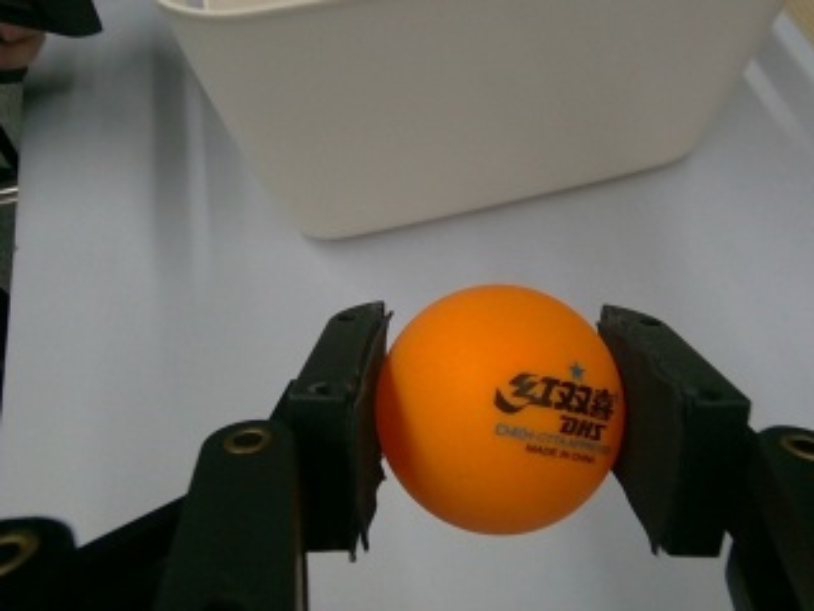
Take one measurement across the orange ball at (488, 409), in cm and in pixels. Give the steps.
True span ≈ 3.2 cm
Edge pixels: (377, 409), (624, 409)
Span in pixels = 624 − 377 = 247 px
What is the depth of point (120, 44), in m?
0.381
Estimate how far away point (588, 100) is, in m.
0.240
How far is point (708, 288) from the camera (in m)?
0.284
